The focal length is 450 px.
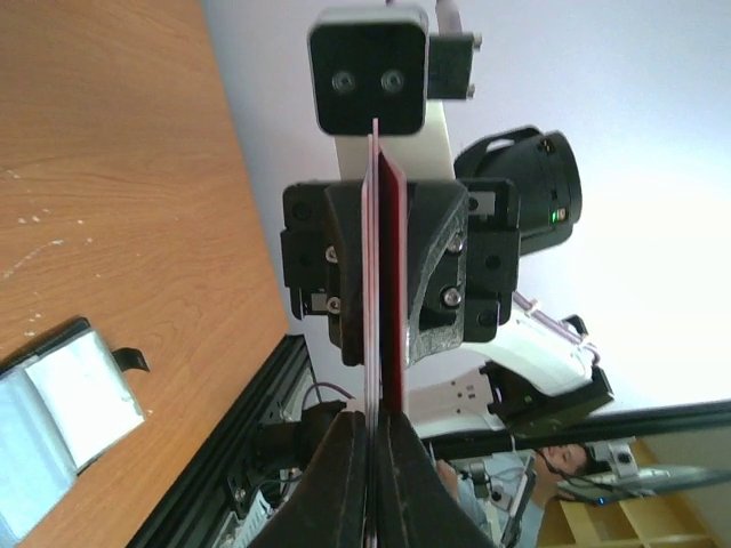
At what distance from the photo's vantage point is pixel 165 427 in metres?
0.457

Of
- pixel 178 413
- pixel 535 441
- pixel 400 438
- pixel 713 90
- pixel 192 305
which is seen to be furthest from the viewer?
pixel 535 441

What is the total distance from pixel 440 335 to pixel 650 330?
0.853m

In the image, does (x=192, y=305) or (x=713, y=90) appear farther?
(x=713, y=90)

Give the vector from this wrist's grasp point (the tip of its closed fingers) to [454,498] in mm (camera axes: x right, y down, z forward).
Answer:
(11, -5, -36)

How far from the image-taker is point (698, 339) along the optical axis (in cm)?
83.1

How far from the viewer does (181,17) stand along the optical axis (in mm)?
661

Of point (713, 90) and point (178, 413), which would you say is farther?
point (713, 90)

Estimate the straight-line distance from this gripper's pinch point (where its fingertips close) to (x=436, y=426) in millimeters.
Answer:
441

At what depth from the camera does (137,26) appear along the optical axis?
1.782 feet

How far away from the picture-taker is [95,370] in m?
0.355

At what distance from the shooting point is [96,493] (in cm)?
35.8

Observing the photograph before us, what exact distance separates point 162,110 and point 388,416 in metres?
0.593

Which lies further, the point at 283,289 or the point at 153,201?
the point at 283,289

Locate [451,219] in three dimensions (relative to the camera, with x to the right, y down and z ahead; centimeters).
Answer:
(3.1, -1.9, 15.4)

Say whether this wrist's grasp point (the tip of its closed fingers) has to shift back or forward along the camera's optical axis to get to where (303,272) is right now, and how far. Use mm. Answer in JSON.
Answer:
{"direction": "forward", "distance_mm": 107}

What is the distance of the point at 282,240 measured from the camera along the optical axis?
195 millimetres

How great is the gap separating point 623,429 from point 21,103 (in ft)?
3.308

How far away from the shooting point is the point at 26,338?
324 mm

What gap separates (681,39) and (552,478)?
0.821 meters

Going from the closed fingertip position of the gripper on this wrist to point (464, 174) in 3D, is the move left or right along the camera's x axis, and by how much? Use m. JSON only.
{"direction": "right", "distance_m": 0.057}

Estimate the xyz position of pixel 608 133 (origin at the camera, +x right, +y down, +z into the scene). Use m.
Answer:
(0.422, -0.244, 0.758)

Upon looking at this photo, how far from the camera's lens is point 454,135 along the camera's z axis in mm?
794

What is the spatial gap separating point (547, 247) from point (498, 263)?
4.54 inches

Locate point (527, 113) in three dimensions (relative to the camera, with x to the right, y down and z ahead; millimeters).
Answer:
(286, -280, 769)

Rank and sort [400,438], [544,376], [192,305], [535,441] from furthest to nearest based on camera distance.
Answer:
[535,441] > [192,305] > [544,376] > [400,438]

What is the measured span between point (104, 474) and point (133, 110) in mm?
381
